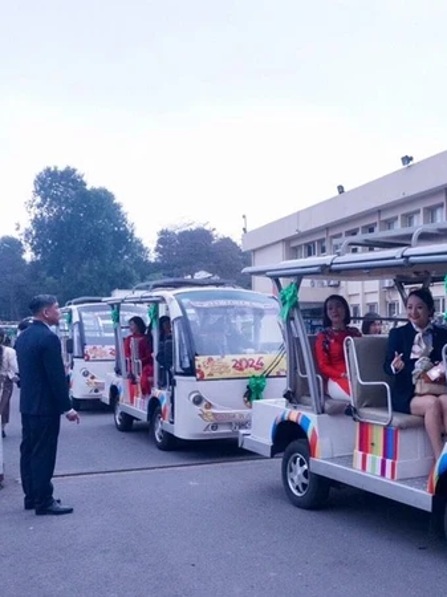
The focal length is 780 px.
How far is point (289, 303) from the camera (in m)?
7.504
